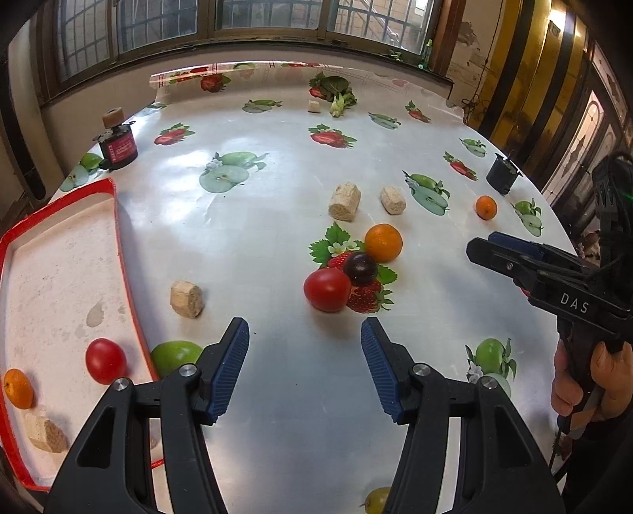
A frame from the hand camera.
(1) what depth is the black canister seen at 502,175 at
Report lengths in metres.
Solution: It's roughly 0.337m from the lens.
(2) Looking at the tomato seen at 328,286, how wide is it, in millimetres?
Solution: I'd estimate 33mm.
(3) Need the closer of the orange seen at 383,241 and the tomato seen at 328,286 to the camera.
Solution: The tomato is the nearer one.
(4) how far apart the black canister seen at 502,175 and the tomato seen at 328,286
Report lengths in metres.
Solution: About 0.445m apart.
